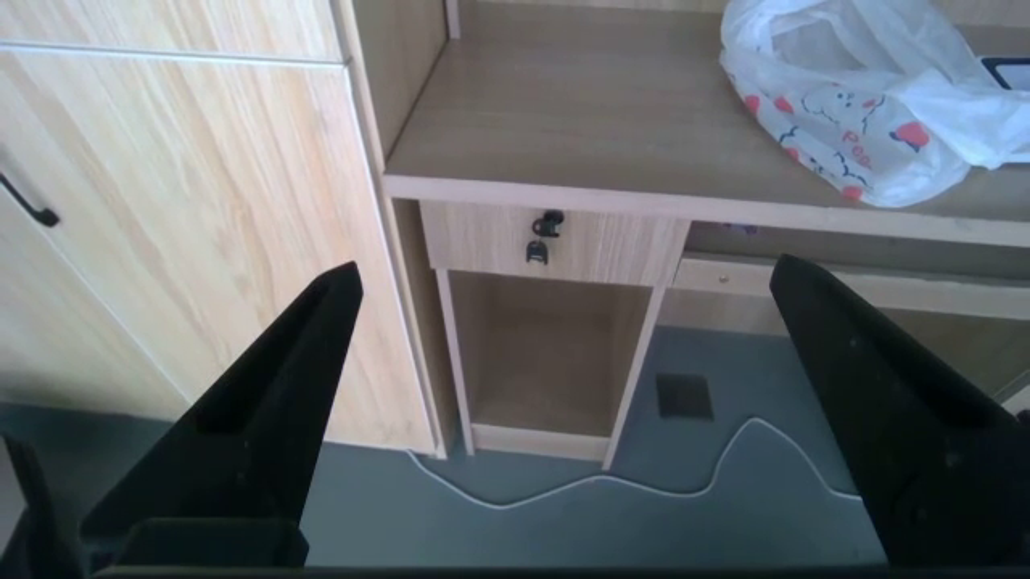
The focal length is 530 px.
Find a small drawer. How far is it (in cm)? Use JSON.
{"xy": [609, 248], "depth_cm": 60.8}
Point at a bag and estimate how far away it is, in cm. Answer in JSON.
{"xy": [863, 82], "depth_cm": 50.0}
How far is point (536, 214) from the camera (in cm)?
57.2
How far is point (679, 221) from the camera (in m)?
0.572
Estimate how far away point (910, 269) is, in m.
0.614
